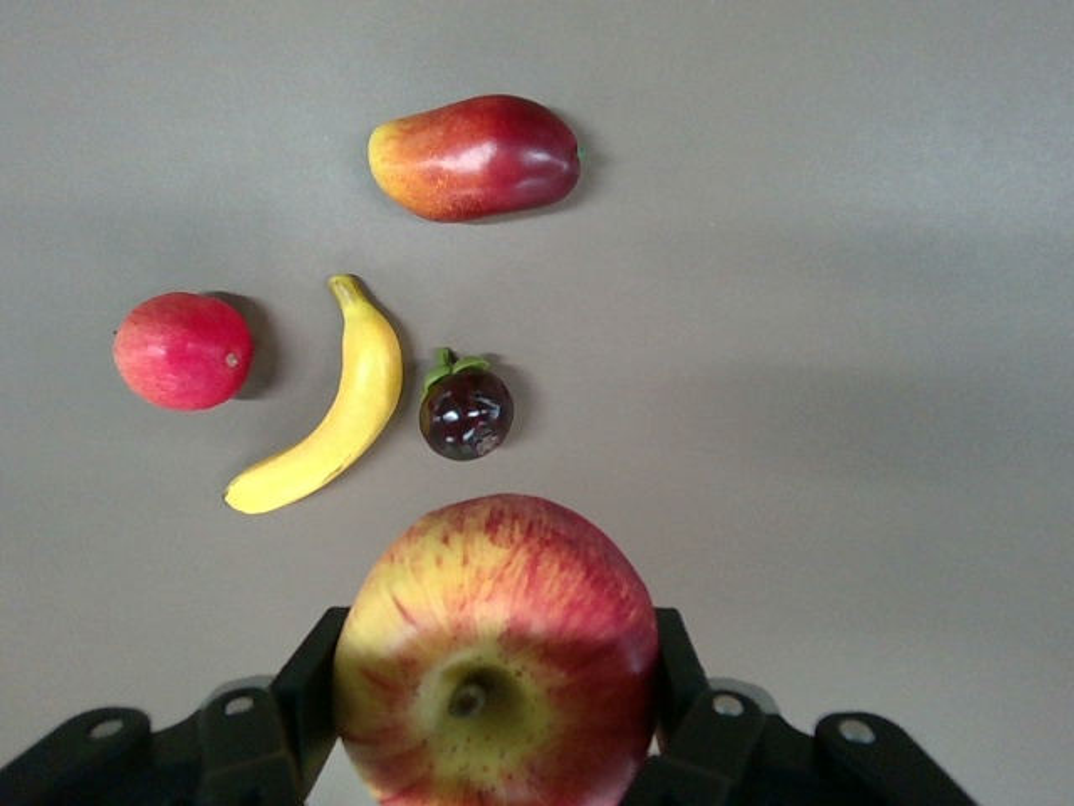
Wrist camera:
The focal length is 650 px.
The way the banana must go, vertically in the frame, to land at the apple is down.
from the camera's view, the banana is, relative to the apple, on the left.
If the robot picked up the apple, it would carry it to the plain pinkish-red round fruit seen at (183, 350) by moving it to the left in the frame.
Compared with the apple, the dark purple fruit seen at (464, 413) is, in distance from the camera, farther.
The horizontal direction the plain pinkish-red round fruit seen at (183, 350) must move in the image to reach the dark purple fruit seen at (464, 413) is right.
